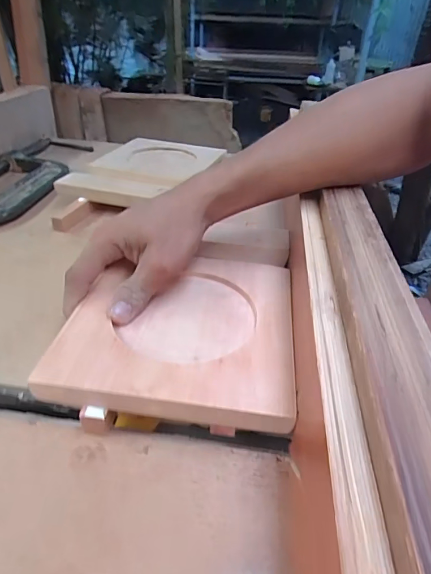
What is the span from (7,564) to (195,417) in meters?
0.120

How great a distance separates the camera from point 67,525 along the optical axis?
21.4 centimetres

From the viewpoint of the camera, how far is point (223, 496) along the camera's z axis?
9.01 inches

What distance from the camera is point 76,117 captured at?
1.561 meters

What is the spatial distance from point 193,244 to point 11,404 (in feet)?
0.602

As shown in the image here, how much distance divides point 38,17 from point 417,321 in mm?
1655

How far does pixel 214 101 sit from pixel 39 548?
1.436 metres

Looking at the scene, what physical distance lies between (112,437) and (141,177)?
1.298 ft

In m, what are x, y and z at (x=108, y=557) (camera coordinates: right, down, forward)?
(-0.055, 0.140, 0.202)

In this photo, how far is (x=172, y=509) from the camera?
0.730 ft

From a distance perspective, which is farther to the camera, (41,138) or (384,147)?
(41,138)

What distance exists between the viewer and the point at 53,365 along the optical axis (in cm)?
25.9

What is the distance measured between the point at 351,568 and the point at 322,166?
11.04 inches

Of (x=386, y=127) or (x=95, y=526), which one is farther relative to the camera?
(x=386, y=127)

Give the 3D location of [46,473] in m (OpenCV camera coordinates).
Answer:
(-0.102, 0.113, 0.236)

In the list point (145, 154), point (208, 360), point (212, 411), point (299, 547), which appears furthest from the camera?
point (145, 154)

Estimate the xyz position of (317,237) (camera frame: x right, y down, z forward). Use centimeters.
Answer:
(8.1, -3.9, 30.9)

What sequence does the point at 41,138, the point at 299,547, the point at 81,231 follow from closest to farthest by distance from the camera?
the point at 299,547 → the point at 81,231 → the point at 41,138

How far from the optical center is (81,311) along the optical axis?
304 mm

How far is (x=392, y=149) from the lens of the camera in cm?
32.0

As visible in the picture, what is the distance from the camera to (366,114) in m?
0.312

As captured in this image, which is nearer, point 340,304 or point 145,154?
point 340,304

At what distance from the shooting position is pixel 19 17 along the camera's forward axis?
138.5 cm
